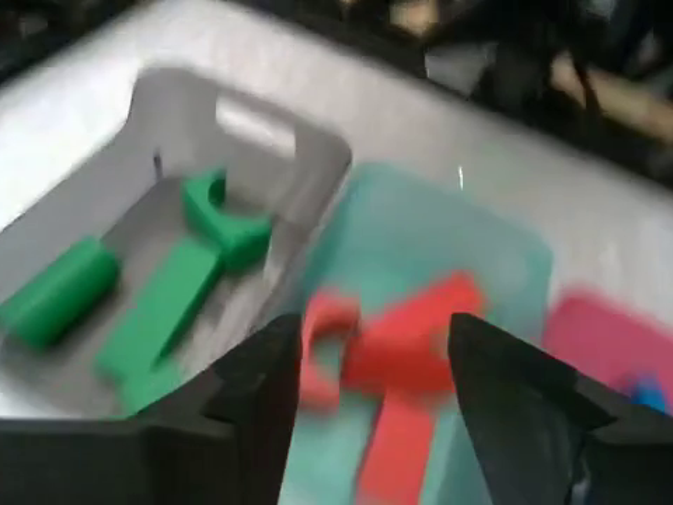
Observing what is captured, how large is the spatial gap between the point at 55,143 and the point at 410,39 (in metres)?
0.353

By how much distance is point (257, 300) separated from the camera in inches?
11.09

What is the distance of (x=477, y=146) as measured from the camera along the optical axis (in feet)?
1.370

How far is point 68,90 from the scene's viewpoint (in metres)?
0.353

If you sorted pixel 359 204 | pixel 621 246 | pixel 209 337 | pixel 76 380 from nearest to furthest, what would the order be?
pixel 76 380 < pixel 209 337 < pixel 359 204 < pixel 621 246

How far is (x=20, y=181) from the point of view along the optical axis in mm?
295

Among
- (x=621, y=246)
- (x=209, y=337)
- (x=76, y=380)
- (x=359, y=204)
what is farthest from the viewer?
(x=621, y=246)

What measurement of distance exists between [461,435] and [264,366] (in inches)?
8.65

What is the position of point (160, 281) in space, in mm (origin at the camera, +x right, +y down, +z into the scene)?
(-99, 16, 251)

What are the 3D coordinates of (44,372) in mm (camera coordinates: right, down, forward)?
(-152, 62, 228)

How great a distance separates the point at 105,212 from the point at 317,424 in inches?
7.04

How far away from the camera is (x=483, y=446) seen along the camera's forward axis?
8.6 cm

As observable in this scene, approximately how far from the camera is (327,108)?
15.99 inches

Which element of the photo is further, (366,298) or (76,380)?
(366,298)

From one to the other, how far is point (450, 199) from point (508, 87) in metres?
0.218

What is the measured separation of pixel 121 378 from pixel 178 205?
12.7 cm

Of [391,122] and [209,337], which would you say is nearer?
[209,337]

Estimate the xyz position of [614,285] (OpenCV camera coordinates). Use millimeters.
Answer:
(215, 26, 356)

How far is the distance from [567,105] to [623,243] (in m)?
0.154

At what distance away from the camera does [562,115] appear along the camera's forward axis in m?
0.448

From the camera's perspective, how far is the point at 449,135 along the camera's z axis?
419 millimetres

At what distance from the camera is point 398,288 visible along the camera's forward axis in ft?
1.014

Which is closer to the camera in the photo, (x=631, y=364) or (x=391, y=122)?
(x=631, y=364)
